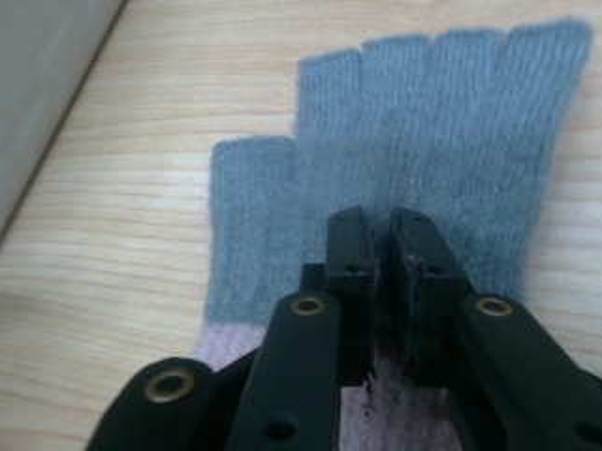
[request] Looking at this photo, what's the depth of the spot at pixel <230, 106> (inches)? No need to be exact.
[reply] I'd say 7 inches.
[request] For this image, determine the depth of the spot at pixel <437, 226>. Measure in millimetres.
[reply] The depth is 86 millimetres.
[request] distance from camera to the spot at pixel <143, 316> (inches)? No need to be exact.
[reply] Roughly 6 inches from the viewpoint.
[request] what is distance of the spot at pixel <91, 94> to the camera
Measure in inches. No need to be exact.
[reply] Somewhere near 8 inches.
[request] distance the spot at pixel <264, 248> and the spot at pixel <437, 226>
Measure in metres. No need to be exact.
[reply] It's about 0.04 metres.
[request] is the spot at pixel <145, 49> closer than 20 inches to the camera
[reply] Yes
